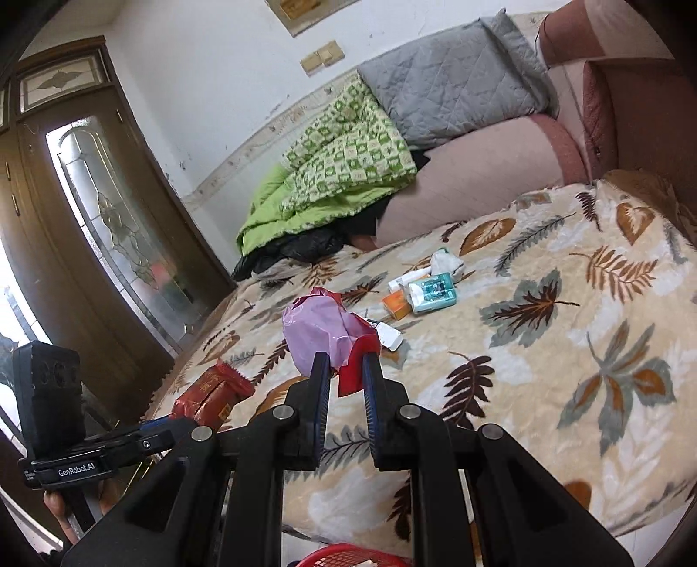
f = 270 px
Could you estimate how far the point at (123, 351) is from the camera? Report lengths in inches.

33.1 in.

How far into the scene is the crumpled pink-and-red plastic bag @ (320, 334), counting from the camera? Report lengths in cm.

12.7 cm.

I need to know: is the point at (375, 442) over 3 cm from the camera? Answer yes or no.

Yes.

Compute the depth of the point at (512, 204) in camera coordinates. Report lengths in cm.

58.5 cm.

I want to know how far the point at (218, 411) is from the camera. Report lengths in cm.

16.0 cm.

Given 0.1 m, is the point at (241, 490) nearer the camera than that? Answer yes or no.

Yes.

